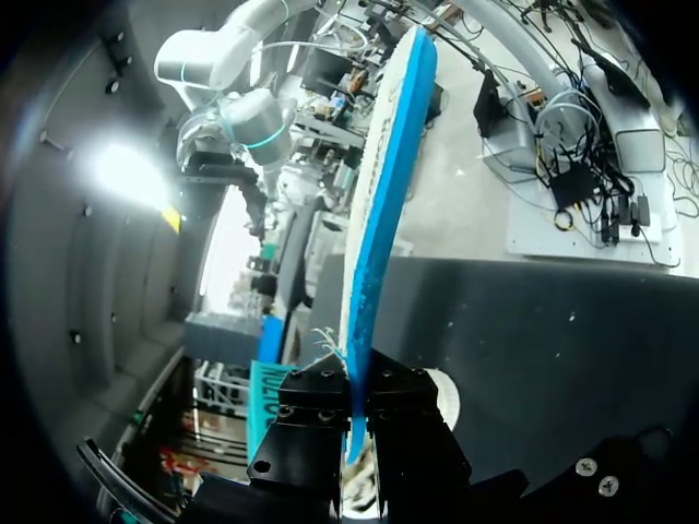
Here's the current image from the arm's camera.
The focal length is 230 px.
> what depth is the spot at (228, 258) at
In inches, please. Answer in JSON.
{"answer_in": 178.7}
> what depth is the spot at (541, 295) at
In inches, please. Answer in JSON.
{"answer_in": 5.5}
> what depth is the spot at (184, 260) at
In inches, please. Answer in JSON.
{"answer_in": 162.5}
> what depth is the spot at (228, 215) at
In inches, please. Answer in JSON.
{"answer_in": 173.6}
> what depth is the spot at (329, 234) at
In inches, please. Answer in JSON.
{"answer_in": 55.2}
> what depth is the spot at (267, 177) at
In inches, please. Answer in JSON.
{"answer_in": 50.5}
